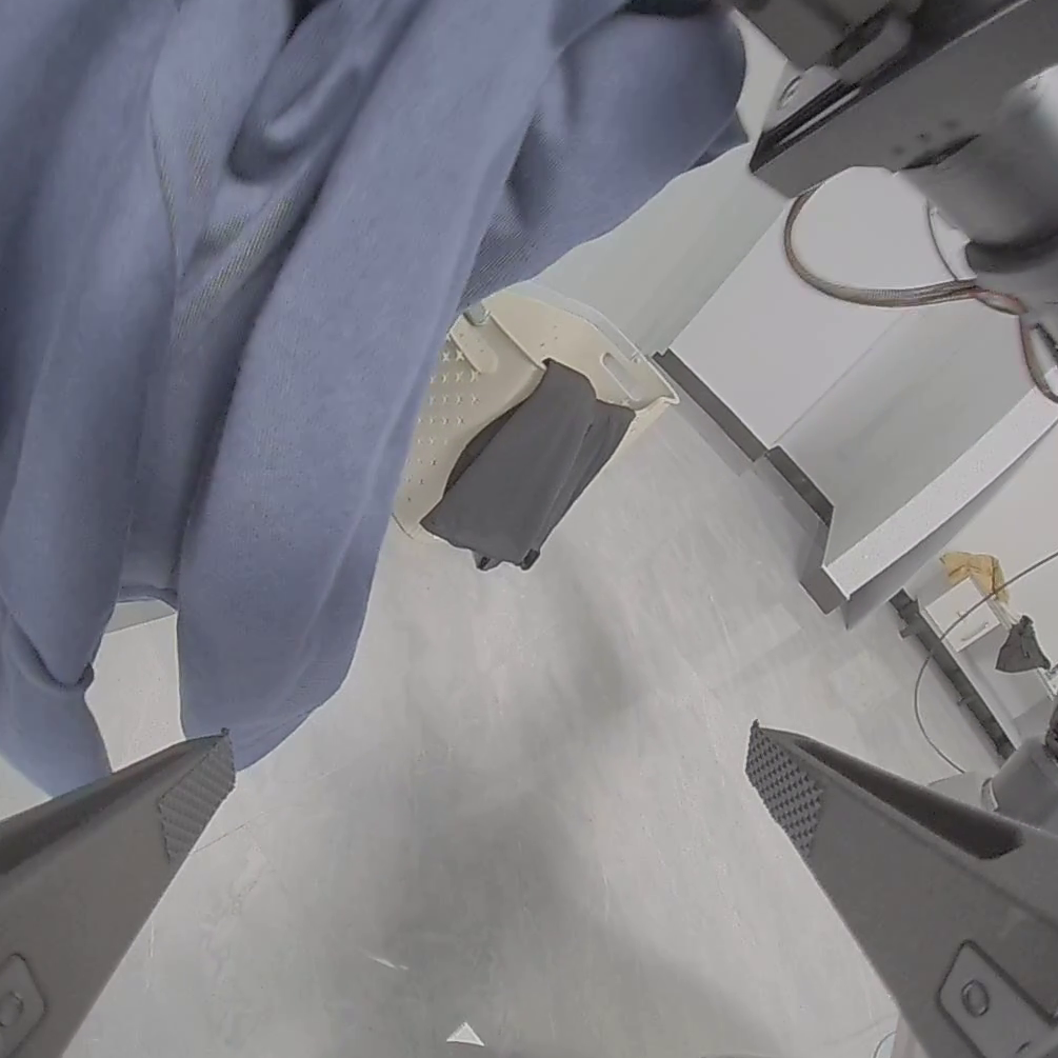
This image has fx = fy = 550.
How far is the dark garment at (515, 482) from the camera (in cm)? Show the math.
True size ≈ 25.8 cm
Edges: (467, 549), (589, 382)
Size in pixels = √((589 - 467)² + (549 - 382)²) = 207 px
Depth = focal length × true size / size in pixels = 550 × 25.8 / 207 = 68.6 cm
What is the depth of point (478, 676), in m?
0.706
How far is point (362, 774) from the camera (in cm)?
52.7
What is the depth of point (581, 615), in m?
0.918
